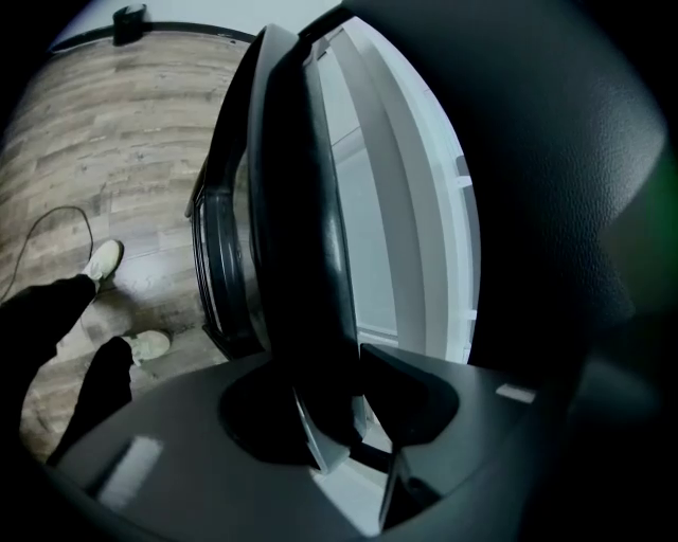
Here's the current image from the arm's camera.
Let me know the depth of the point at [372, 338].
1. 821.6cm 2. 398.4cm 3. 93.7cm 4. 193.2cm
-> 3
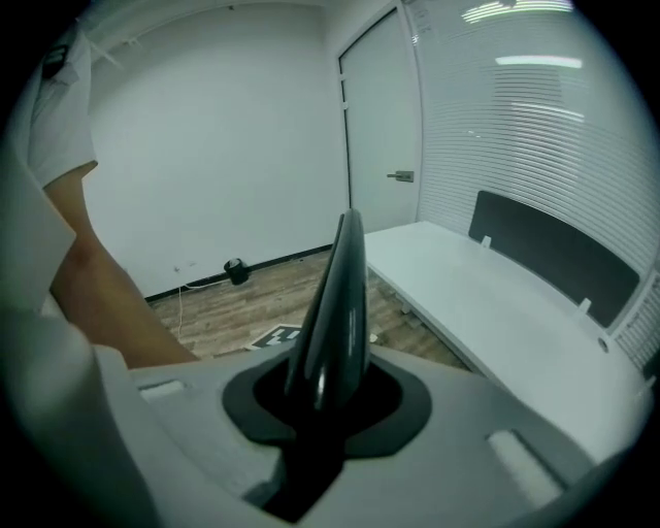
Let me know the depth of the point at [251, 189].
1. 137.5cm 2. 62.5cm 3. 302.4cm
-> 1
